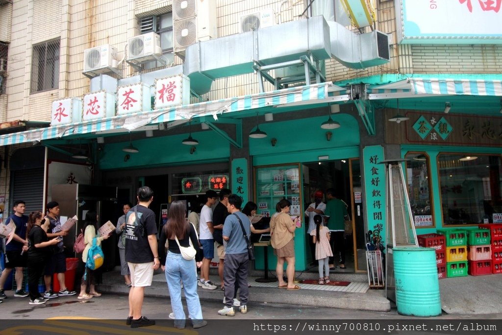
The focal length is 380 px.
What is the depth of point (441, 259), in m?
7.404
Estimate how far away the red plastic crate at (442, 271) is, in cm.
743.4
